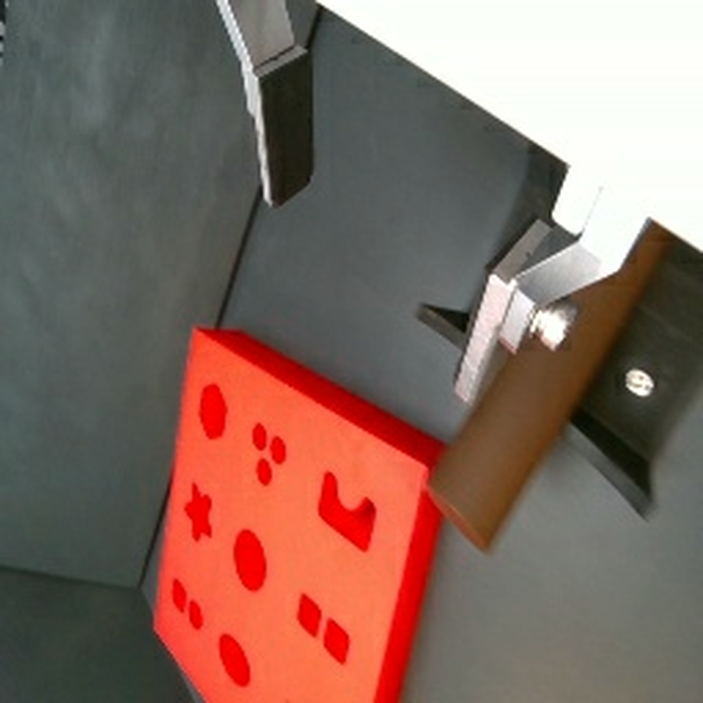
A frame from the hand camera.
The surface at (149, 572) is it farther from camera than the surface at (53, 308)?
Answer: Yes.
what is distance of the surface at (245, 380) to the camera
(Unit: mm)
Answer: About 337 millimetres.
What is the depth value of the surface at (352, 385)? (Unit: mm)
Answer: About 338 millimetres.
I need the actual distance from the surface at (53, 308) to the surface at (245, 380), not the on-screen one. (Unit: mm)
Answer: About 205 millimetres.
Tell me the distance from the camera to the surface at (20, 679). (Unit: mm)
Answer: About 420 millimetres.
